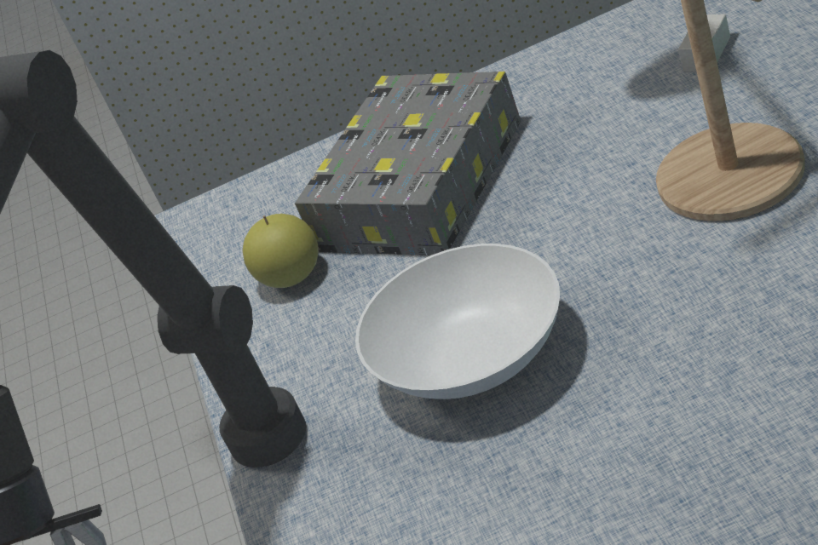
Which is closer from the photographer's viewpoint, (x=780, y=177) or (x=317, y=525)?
(x=317, y=525)

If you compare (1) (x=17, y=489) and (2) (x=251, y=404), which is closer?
(1) (x=17, y=489)

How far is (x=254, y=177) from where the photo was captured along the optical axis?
1.624 metres

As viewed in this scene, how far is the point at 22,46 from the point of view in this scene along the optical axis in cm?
447.6

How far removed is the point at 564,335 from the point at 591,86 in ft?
1.285

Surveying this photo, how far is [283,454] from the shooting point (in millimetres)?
1244

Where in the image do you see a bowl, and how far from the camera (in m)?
(459,321), 1.311 m

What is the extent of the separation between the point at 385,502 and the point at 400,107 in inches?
19.48

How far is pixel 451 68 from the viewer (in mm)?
1940

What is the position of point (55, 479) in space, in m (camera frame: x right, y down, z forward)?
(-0.695, 0.407, 2.820)

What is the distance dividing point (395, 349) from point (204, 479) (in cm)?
147.8

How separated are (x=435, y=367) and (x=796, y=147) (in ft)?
1.304

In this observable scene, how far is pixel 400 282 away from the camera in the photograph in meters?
1.315

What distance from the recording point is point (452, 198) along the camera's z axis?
140.6 centimetres

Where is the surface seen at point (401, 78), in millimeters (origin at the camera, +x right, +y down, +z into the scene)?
(-8, -210, 1555)

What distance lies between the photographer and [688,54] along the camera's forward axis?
4.909ft

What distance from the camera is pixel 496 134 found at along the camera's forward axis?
1488 millimetres

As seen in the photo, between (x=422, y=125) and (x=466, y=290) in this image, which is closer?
(x=466, y=290)
